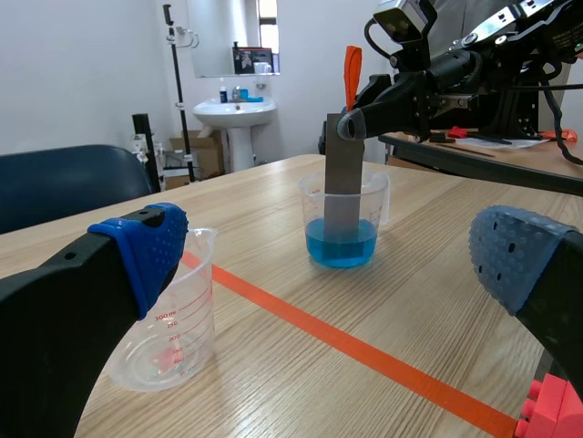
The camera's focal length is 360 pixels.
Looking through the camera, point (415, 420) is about 21.0 centimetres away.
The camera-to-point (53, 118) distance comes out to 189.7 centimetres.
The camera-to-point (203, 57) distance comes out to 249.7 centimetres.
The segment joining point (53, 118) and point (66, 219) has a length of 176.2 centimetres.
